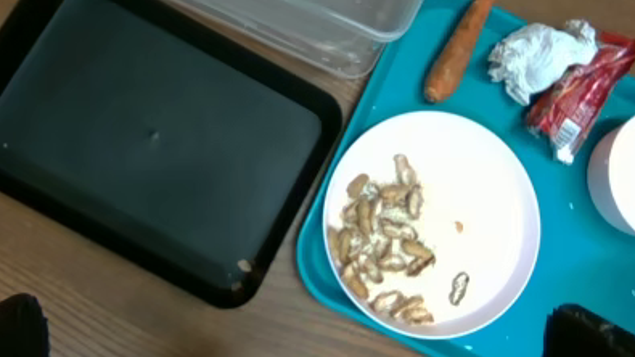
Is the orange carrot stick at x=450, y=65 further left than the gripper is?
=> No
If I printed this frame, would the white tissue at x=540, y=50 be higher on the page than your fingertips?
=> Yes.
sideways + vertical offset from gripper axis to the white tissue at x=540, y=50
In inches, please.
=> To line the gripper up with the white tissue at x=540, y=50 in its own frame, it should move 8.2 in to the right and 2.2 in down.
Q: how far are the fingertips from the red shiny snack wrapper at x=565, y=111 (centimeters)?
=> approx 43.2 cm
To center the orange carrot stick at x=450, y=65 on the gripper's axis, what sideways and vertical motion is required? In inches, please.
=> The in-plane displacement from the gripper axis to the orange carrot stick at x=450, y=65 amounts to 5.2 in to the right and 2.6 in down.
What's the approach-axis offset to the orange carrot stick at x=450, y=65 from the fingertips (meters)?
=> About 0.359 m.
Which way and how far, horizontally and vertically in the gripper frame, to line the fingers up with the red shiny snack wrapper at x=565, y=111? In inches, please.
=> Go 9.2 in to the right and 4.1 in down.
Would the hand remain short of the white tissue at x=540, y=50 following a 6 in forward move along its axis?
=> Yes
